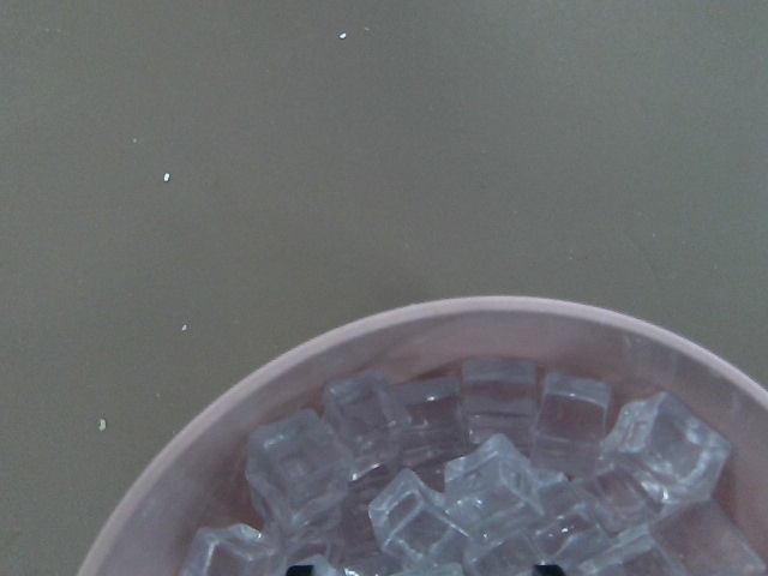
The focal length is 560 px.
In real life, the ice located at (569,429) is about 3cm long.
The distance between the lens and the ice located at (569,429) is 17cm.
